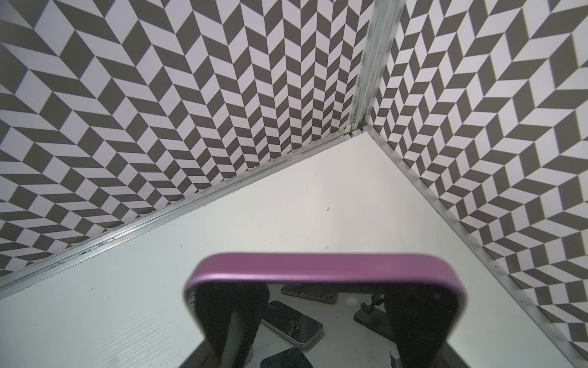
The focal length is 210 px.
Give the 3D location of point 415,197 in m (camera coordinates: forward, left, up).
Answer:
(0.372, -0.178, 0.008)

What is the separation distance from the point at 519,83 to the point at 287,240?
13.40 inches

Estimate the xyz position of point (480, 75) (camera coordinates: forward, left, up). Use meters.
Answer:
(0.260, -0.206, 0.150)

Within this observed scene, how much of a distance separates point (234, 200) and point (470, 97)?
1.233 ft

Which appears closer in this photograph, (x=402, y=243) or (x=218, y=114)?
(x=218, y=114)

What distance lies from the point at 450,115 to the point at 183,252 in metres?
0.442

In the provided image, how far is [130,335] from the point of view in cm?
25.1

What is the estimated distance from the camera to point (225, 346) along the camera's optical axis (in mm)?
67

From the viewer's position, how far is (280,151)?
0.447 m

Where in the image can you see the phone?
(322,267)

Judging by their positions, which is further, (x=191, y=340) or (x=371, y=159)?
(x=371, y=159)

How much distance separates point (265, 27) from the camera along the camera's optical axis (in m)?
0.260

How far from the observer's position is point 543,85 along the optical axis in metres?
0.216

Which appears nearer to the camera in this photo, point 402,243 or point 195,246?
point 195,246

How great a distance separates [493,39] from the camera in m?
0.236

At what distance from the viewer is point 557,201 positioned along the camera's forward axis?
0.242 meters

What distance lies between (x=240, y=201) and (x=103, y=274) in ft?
0.655

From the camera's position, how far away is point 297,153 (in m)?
0.437
